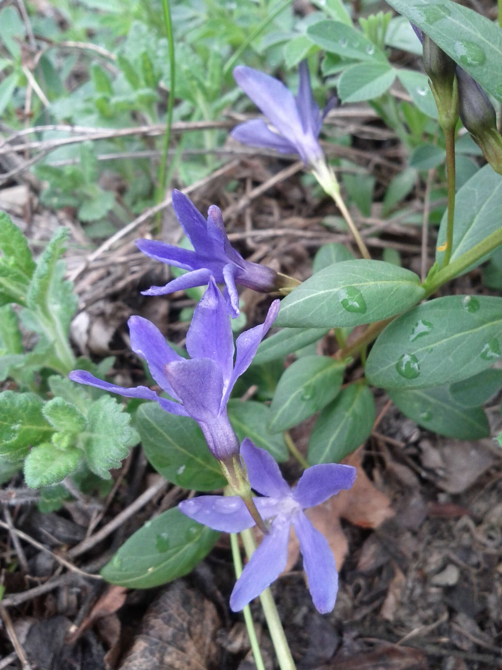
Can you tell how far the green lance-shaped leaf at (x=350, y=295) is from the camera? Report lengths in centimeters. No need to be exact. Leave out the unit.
15
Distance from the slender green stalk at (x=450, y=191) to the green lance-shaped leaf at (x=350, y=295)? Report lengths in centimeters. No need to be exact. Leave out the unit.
3
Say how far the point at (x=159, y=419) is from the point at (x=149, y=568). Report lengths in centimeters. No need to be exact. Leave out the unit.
3
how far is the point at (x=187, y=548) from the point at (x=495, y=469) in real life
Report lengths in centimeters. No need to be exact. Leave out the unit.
9
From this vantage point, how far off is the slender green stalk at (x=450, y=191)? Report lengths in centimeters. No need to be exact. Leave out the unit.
15
